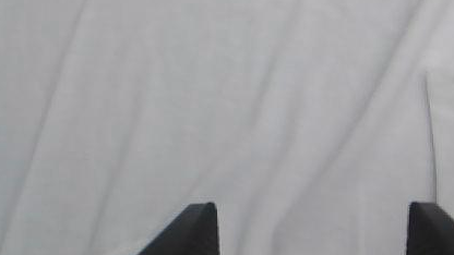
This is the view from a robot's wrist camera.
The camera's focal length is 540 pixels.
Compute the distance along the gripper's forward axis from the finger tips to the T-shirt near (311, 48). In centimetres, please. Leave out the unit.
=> 22.9
